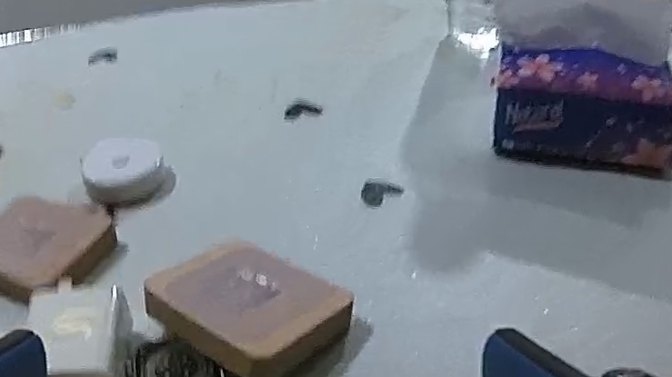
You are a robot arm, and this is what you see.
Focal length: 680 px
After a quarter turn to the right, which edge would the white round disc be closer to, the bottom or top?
top
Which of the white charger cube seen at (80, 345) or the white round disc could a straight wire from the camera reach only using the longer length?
the white round disc
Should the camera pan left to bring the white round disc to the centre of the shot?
yes
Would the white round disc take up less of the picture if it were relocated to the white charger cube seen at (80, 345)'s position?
no
